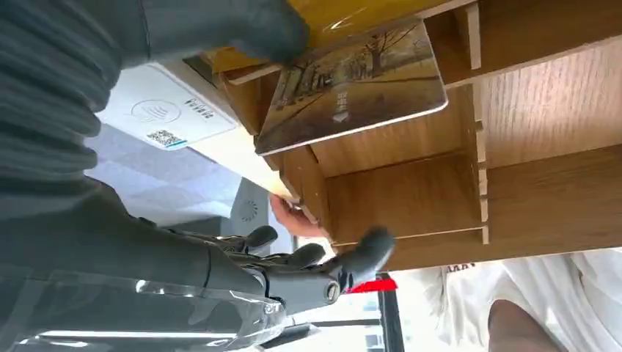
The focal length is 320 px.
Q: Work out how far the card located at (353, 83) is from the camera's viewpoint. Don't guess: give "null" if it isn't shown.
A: The depth is 0.099 meters.
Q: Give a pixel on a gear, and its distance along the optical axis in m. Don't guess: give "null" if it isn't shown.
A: null
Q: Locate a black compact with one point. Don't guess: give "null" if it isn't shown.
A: null
